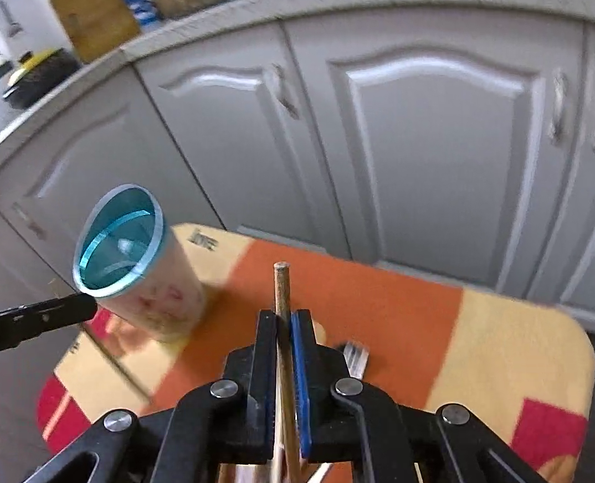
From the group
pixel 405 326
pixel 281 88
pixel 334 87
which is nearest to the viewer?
pixel 405 326

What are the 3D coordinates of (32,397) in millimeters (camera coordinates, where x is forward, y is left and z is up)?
(612, 671, -411)

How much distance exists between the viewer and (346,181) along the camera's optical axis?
673mm

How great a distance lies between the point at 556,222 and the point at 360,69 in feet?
1.376

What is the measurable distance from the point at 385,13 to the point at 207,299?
43.8 cm

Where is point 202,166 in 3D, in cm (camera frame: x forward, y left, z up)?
(89.2, 25.8, 20.5)

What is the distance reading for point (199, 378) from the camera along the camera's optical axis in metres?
0.325

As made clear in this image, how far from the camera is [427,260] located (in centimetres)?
72.5

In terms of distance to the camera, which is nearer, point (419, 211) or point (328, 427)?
point (328, 427)

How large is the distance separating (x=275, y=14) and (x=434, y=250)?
1.795 ft

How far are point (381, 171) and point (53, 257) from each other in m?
0.732

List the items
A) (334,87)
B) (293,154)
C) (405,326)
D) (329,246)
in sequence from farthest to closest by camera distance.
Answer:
(329,246) > (293,154) > (334,87) > (405,326)

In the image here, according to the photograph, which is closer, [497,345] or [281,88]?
[497,345]

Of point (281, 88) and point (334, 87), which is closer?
point (334, 87)

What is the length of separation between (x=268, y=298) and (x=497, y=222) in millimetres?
441

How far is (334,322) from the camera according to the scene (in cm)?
33.2

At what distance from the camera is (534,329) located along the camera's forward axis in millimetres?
258

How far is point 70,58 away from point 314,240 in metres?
0.949

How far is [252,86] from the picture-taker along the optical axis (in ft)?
1.946

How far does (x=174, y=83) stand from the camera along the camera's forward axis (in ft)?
2.244

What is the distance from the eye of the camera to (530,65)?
320mm

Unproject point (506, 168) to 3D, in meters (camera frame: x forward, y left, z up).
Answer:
(0.459, -0.331, 0.112)

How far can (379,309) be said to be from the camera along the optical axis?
0.326 m
